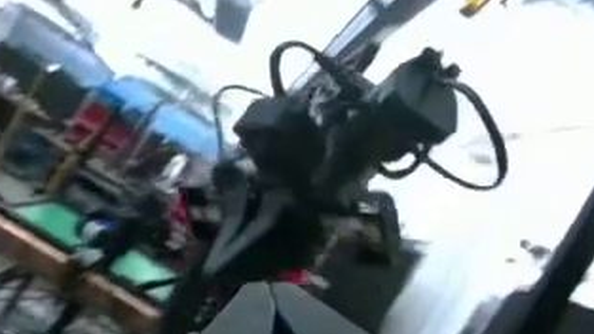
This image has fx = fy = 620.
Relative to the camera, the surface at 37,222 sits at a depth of 1.915 m.
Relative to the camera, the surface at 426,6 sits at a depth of 3.213 m.
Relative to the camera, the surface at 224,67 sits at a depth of 5.059 m.
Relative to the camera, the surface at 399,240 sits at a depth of 0.420 m.
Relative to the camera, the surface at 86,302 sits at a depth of 1.688 m.
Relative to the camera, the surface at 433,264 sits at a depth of 5.081 m.
